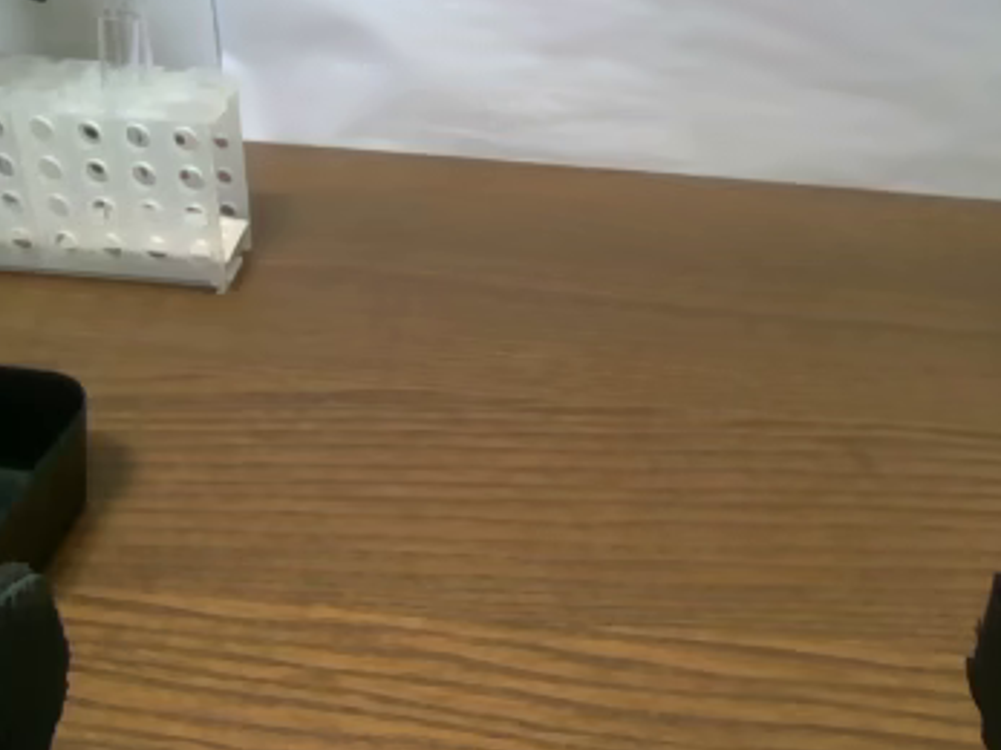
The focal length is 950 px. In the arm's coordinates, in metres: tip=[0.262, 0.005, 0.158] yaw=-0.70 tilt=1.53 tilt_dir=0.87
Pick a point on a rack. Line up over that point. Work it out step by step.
Rack: at (44, 186)
Going straight down, the gripper lands: below the picture
Offset right in the picture ~ -0.223 m
Offset up in the picture ~ 0.347 m
Picture right, in the arm's axes = (cos(yaw), sin(yaw)) = (cos(-0.70), sin(-0.70)) = (0.765, -0.644)
Picture up, in the arm's axes = (-sin(yaw), cos(yaw)) = (0.644, 0.765)
Move = offset right * picture right + offset up * picture up = -0.223 * (0.765, -0.644) + 0.347 * (0.644, 0.765) = (0.053, 0.409) m
New position = tip + move = (0.262, 0.005) + (0.053, 0.409) = (0.315, 0.414) m
Distance to move = sqrt(0.053**2 + 0.409**2) = 0.412 m
Lined up to begin with (within 0.02 m)? 0.412 >= 0.02, so no
